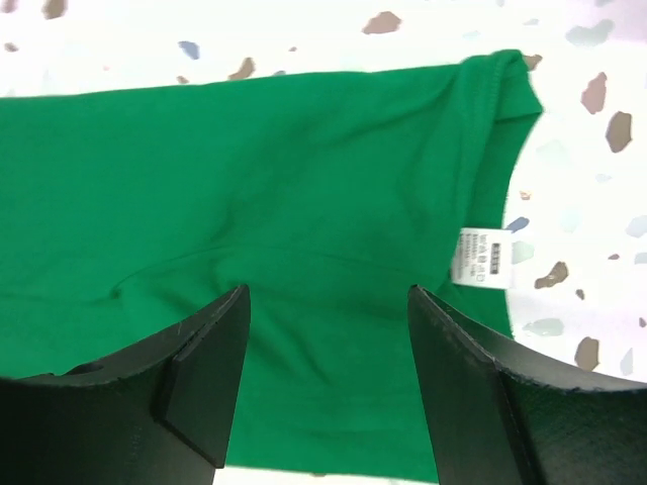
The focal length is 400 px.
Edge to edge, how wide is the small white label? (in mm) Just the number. 29
